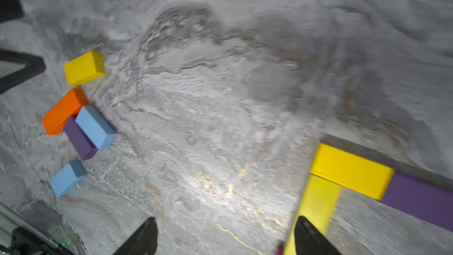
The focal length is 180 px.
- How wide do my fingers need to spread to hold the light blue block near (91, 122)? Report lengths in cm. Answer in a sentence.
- It measures about 3 cm.
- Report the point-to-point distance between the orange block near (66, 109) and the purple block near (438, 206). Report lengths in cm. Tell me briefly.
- About 45 cm.
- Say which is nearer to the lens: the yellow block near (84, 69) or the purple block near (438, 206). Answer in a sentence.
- It's the purple block.
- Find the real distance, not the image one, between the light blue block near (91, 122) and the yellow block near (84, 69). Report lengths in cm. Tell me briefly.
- ~7 cm
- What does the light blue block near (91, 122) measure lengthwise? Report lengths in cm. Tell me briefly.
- Estimated 6 cm.
